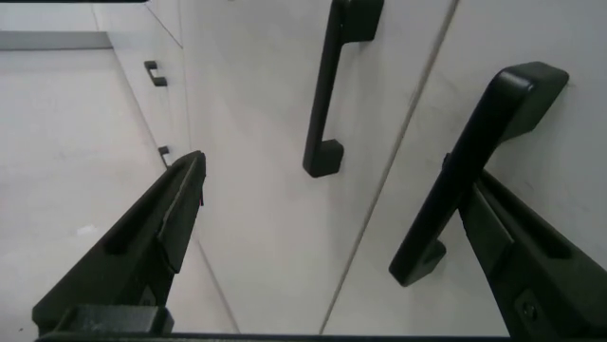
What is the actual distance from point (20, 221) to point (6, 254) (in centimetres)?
10.2

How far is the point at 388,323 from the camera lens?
204 mm

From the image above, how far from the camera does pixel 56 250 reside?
758 mm

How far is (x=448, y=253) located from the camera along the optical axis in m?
0.15

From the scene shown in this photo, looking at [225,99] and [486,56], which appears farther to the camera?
[225,99]

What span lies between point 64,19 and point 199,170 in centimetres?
184.1

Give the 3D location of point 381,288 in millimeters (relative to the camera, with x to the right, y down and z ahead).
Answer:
(51, 77, 201)

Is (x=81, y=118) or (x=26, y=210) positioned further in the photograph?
(x=81, y=118)

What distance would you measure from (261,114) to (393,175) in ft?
0.48

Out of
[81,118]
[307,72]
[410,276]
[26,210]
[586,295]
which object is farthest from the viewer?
[81,118]

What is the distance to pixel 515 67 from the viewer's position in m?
0.09

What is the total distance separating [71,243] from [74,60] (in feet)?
3.96

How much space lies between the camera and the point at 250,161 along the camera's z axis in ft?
1.05

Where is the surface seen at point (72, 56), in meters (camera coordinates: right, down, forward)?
(-1.194, -0.586, 1.578)

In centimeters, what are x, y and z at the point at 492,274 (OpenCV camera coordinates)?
(5.7, 3.1, 9.2)

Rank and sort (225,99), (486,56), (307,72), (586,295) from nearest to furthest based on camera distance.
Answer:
1. (586,295)
2. (486,56)
3. (307,72)
4. (225,99)

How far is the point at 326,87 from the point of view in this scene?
16.2 cm

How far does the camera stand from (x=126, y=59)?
3.472 feet

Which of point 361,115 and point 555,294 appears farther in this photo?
point 361,115

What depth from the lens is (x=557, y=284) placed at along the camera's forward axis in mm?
68

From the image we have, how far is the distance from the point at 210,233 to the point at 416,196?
1.595 feet

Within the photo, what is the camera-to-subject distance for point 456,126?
13.3 centimetres

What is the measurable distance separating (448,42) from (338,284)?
18.5 centimetres
